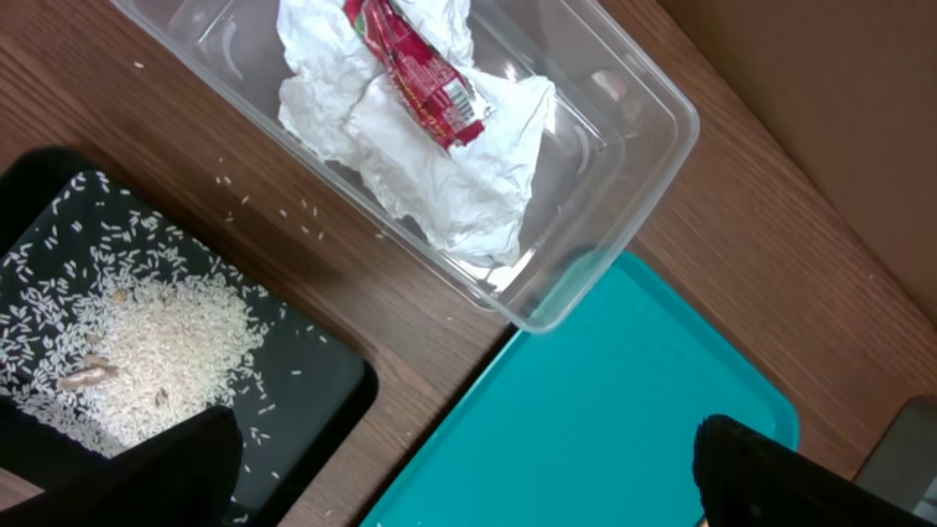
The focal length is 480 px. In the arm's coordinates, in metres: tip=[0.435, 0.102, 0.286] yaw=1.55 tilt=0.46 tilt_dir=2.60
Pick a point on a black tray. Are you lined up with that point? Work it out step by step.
Black tray: at (324, 397)
Spot straight below the gripper: (381, 282)
Gap right in the image ≈ -0.045 m
Gap up in the image ≈ -0.090 m
Image right, in the arm's axes = (cos(yaw), sin(yaw)) = (cos(1.55), sin(1.55)) = (0.021, 1.000)
Image up, in the arm's axes = (-sin(yaw), cos(yaw)) = (-1.000, 0.021)
Move = gap right × image right + gap up × image up = -0.045 × (0.021, 1.000) + (-0.090) × (-1.000, 0.021) = (0.089, -0.047) m
New position = tip + move = (0.435, 0.102) + (0.089, -0.047) = (0.524, 0.055) m
Length of the move = √(0.089² + (-0.047)²) = 0.101 m
Lined up (within 0.02 m)? 0.101 ≥ 0.02, so no
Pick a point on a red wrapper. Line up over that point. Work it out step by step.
Red wrapper: at (444, 103)
Spot straight below the gripper: (381, 282)
Gap right in the image ≈ 0.042 m
Gap up in the image ≈ 0.134 m
Image right, in the arm's axes = (cos(yaw), sin(yaw)) = (cos(1.55), sin(1.55)) = (0.021, 1.000)
Image up, in the arm's axes = (-sin(yaw), cos(yaw)) = (-1.000, 0.021)
Move = gap right × image right + gap up × image up = 0.042 × (0.021, 1.000) + 0.134 × (-1.000, 0.021) = (-0.133, 0.045) m
New position = tip + move = (0.435, 0.102) + (-0.133, 0.045) = (0.302, 0.147) m
Length of the move = √((-0.133)² + 0.045²) = 0.140 m
Lined up to begin with (within 0.02 m)? 0.140 ≥ 0.02, so no
